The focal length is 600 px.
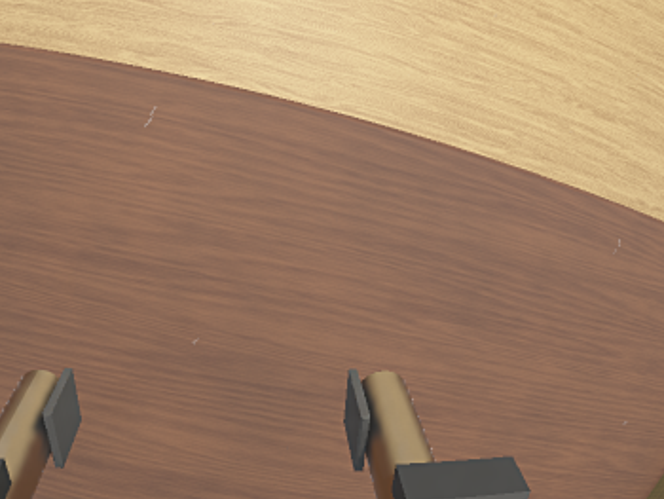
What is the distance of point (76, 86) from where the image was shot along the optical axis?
0.676 ft

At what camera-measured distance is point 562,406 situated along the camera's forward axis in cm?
25.4

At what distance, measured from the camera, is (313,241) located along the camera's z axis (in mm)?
227

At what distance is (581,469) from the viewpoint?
0.853ft

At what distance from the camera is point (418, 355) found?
239 millimetres

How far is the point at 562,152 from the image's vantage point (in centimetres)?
126.8

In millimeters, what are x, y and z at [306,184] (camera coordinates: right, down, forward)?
(-9, -24, 225)

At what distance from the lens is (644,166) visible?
4.314ft

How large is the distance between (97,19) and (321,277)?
105.6 centimetres

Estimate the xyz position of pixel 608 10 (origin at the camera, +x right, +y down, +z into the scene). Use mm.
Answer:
(668, -569, 1272)

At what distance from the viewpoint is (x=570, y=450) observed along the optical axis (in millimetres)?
258

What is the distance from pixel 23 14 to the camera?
1.034 metres

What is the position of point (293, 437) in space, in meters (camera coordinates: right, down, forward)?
(-0.015, 0.074, 0.232)
